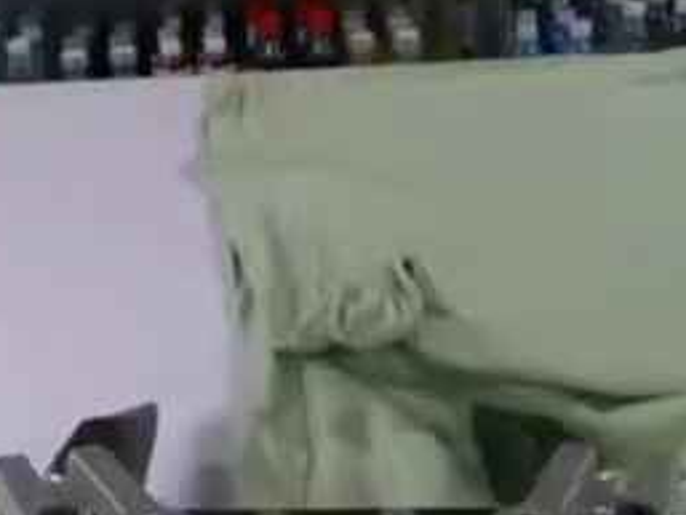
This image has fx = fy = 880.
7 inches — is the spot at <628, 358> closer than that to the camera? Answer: nope
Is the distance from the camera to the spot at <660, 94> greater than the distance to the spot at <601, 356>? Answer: yep
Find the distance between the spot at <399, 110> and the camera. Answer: 17.6 inches
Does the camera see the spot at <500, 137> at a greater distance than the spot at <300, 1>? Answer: nope
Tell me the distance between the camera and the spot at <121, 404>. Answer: 10.0 inches
